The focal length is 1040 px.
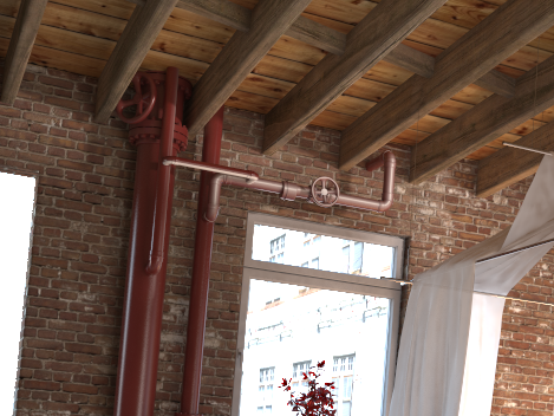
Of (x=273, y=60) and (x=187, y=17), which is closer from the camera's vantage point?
(x=187, y=17)

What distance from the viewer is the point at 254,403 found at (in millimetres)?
7378

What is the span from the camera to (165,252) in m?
7.02

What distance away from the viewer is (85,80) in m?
7.35

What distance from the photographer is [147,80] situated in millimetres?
7153

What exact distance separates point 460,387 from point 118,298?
2.60 metres

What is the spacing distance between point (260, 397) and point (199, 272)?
3.42 ft

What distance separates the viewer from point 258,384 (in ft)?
24.3

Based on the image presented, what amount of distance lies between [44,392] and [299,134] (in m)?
2.58

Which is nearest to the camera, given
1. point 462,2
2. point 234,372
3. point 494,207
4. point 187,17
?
point 462,2

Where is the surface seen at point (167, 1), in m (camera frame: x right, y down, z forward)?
(-0.55, -1.02, 5.62)

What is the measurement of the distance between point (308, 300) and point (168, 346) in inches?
44.3

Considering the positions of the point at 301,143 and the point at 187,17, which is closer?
the point at 187,17

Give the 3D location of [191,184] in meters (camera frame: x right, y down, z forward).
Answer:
(-0.58, -0.15, 7.45)

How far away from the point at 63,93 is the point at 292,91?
1499mm

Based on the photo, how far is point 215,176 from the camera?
7.10m

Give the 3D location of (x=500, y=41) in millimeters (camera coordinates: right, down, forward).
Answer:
(1210, -896, 5812)

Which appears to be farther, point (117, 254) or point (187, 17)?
point (117, 254)

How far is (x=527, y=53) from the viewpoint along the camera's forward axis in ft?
21.0

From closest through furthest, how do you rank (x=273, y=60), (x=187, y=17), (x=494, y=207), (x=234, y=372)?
1. (x=187, y=17)
2. (x=273, y=60)
3. (x=234, y=372)
4. (x=494, y=207)

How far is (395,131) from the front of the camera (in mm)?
7038

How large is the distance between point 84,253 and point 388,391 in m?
2.42

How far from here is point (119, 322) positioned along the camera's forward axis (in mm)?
7089
